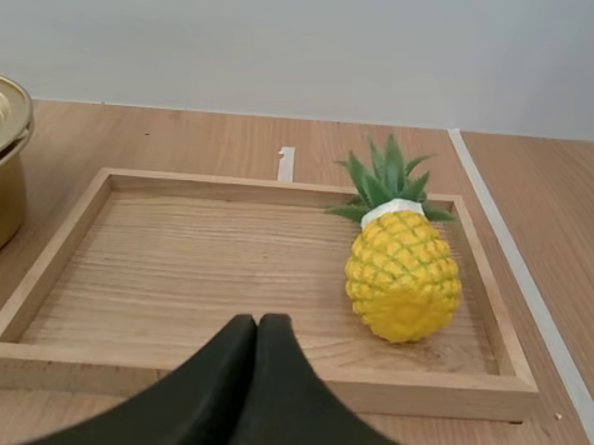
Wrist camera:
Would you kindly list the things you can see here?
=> I can see a wooden tray, a toy-like pineapple, part of a round gold-coloured container, pale strips on the table and a dark gripper.
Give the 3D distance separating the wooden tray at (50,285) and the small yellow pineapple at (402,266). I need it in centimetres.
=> Approx. 19.6 centimeters.
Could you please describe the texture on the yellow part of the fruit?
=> It has a bumpy surface with a criss-cross, diamond-like pattern.
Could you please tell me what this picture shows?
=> It shows a dark gripper in front of a wooden tray holding a pineapple, on a wooden table against a pale wall, with part of a gold-coloured container at the left edge.
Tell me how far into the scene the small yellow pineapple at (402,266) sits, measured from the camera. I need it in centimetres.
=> Approx. 23.1 centimeters.
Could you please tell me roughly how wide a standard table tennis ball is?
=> A standard table tennis ball is about 40 millimetres in diameter.
